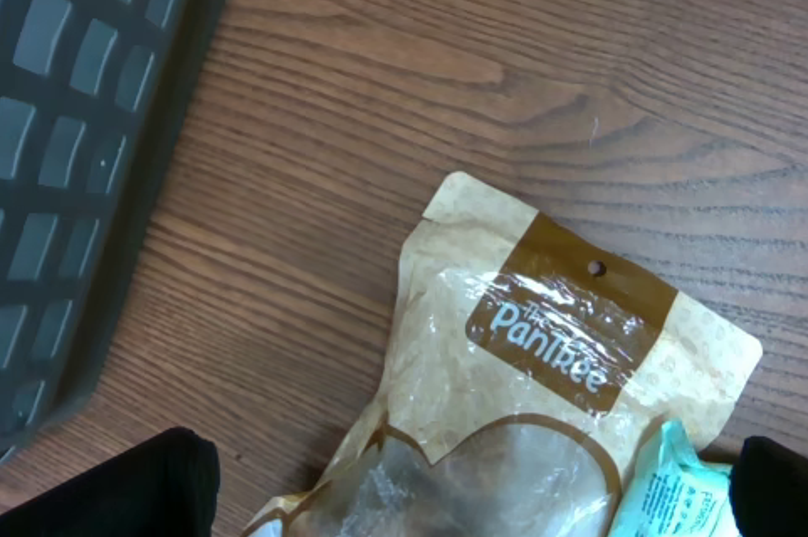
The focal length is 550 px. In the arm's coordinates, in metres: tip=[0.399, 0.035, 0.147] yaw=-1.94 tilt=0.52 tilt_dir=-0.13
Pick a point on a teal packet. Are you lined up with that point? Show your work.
Teal packet: at (674, 529)
Spot straight below the gripper: (508, 364)
Error right in the image ~ 0.064 m
Error up in the image ~ -0.060 m
Image right, in the arm's axes = (cos(yaw), sin(yaw)) = (cos(-1.94), sin(-1.94)) = (-0.361, -0.933)
Image up, in the arm's axes = (-sin(yaw), cos(yaw)) = (0.933, -0.361)
Move = error right * image right + error up * image up = 0.064 * (-0.361, -0.933) + (-0.060) * (0.933, -0.361) = (-0.079, -0.038) m
Target = tip + move = (0.399, 0.035) + (-0.079, -0.038) = (0.320, -0.003) m
Distance to move = sqrt((-0.079)**2 + (-0.038)**2) = 0.088 m
Lined up (within 0.02 m)? 0.088 >= 0.02, so no
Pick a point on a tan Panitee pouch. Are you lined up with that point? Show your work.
Tan Panitee pouch: at (555, 351)
Spot straight below the gripper: (508, 364)
Error right in the image ~ 0.019 m
Error up in the image ~ 0.005 m
Image right, in the arm's axes = (cos(yaw), sin(yaw)) = (cos(-1.94), sin(-1.94)) = (-0.361, -0.933)
Image up, in the arm's axes = (-sin(yaw), cos(yaw)) = (0.933, -0.361)
Move = error right * image right + error up * image up = 0.019 * (-0.361, -0.933) + 0.005 * (0.933, -0.361) = (-0.002, -0.020) m
Target = tip + move = (0.399, 0.035) + (-0.002, -0.020) = (0.397, 0.015) m
Distance to move = sqrt((-0.002)**2 + (-0.020)**2) = 0.02010 m
Lined up (within 0.02 m)? 0.02010 >= 0.02, so no
